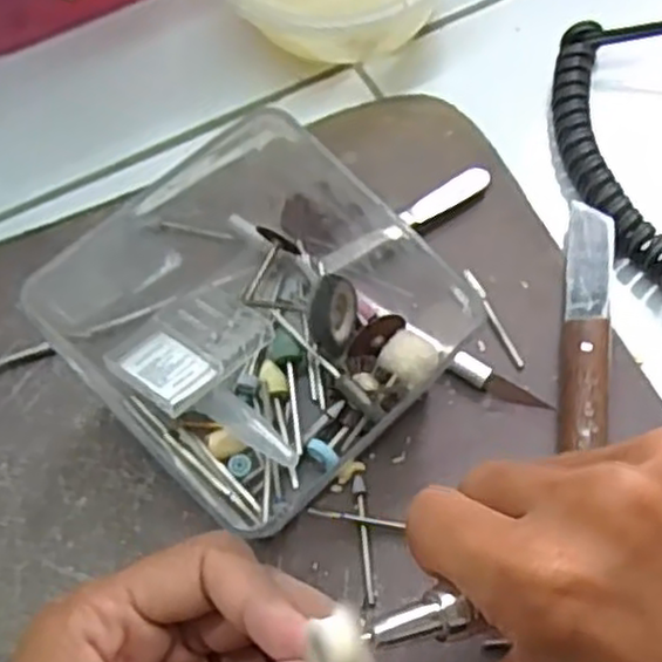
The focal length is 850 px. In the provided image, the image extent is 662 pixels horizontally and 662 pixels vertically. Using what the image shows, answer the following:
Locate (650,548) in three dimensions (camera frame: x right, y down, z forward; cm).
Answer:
(6.9, 4.7, 17.6)

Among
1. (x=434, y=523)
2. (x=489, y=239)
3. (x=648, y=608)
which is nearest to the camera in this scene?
(x=648, y=608)

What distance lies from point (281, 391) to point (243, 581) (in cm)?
8.3

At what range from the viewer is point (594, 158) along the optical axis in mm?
325

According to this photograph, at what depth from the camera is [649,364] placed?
0.295 metres

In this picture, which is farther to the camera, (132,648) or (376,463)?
(376,463)

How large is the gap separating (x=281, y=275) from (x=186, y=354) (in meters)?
0.046

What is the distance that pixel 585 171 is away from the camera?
0.325 m

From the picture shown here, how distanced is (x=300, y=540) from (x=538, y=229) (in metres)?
0.147

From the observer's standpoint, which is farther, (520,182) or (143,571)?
(520,182)

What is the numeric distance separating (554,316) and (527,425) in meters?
0.045

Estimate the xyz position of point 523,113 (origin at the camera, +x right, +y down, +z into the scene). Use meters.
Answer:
(0.079, -0.089, 0.347)

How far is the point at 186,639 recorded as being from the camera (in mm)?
229

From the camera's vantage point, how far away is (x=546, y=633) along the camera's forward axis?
17.4cm

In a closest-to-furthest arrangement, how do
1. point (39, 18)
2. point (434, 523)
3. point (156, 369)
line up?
point (434, 523), point (156, 369), point (39, 18)

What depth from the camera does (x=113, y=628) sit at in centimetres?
21.6

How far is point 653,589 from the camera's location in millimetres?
174

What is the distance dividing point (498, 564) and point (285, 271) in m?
0.150

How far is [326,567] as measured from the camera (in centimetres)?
27.2

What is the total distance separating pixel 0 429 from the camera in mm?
308

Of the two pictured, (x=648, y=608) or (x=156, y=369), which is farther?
(x=156, y=369)

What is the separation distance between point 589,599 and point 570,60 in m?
0.248

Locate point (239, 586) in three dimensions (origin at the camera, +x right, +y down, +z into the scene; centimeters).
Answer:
(-2.2, 6.4, 21.1)
